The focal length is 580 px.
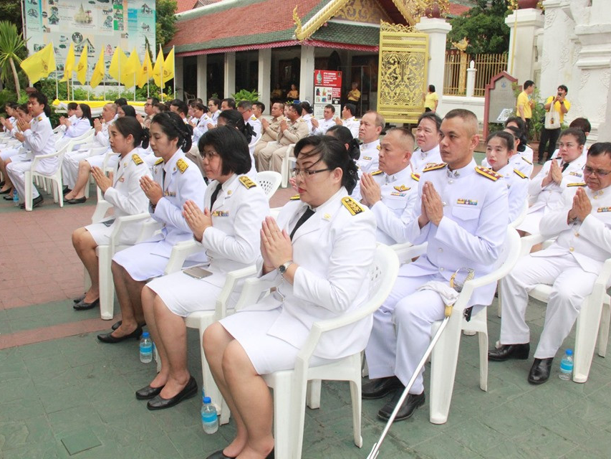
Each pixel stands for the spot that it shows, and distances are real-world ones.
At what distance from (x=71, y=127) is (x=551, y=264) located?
25.2 feet

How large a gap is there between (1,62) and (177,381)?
685 inches

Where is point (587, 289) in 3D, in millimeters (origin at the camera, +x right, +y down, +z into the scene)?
(1590, 337, 3255)

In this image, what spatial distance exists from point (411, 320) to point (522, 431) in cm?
73

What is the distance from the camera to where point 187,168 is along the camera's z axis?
355 centimetres

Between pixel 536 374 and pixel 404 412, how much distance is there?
90 centimetres

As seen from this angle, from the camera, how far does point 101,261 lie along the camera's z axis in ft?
13.0

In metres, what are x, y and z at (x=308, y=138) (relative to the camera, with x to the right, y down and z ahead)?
(0.01, -0.39, 2.49)

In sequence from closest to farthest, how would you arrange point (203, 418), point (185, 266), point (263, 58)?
point (203, 418) → point (185, 266) → point (263, 58)

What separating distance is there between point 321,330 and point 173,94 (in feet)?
66.9

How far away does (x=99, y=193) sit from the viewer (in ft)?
23.5

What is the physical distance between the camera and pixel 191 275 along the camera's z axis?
10.2ft

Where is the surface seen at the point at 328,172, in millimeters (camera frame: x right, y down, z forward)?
(98, -243, 2489)

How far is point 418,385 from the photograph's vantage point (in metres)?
2.89

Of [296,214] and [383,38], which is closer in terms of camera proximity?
[296,214]

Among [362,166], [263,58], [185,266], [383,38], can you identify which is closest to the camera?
[185,266]

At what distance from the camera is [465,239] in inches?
114

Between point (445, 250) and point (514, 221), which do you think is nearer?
point (445, 250)

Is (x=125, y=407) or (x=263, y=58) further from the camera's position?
(x=263, y=58)

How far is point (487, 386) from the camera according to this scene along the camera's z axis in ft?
10.4

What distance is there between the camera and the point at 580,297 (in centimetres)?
321

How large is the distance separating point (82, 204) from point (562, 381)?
652cm

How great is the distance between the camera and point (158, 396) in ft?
9.69
